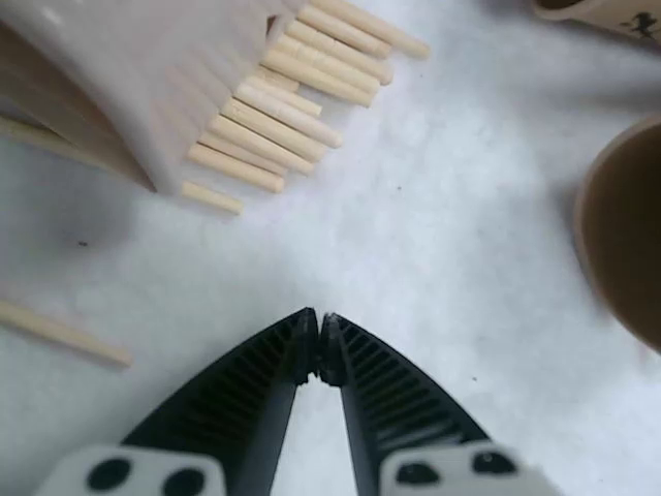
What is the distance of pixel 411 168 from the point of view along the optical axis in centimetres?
16.8

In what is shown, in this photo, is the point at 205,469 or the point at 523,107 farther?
the point at 523,107

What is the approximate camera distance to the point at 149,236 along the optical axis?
0.484 ft

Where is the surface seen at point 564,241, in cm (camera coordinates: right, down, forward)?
(8.5, -0.3, 17.8)

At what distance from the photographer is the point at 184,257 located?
149 mm

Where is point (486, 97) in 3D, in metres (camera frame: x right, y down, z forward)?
(0.055, -0.057, 0.176)

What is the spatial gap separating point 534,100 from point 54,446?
0.20 m

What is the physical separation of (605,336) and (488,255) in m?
0.06

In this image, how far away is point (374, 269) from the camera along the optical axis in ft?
0.53

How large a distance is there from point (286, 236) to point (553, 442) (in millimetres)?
125

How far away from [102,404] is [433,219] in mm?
123

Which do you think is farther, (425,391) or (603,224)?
(603,224)

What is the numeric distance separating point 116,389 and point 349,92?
0.394ft

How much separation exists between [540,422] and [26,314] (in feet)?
0.58

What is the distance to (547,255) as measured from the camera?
0.579ft

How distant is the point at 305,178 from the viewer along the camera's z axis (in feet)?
0.52

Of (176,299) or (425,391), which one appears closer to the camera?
(425,391)

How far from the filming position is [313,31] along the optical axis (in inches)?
6.12

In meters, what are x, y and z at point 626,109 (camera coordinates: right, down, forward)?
(0.114, -0.056, 0.186)

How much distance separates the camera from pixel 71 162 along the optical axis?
143mm

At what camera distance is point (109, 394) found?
0.14 metres
